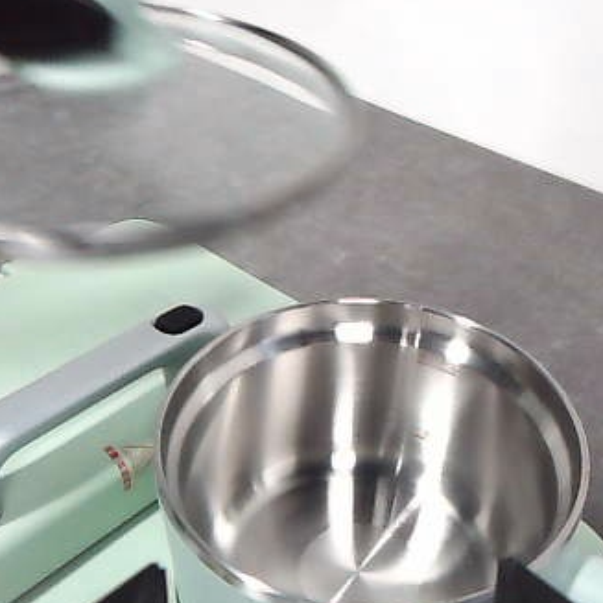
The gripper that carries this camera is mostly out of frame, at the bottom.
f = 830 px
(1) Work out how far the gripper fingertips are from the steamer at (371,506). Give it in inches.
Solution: 9.7 inches
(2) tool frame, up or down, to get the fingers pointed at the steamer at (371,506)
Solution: Down
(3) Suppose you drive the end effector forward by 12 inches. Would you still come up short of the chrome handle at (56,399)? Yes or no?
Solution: No
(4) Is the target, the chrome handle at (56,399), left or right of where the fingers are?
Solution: Left
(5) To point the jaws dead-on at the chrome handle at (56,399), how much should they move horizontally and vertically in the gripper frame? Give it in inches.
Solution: Left 4.3 inches, down 2.0 inches
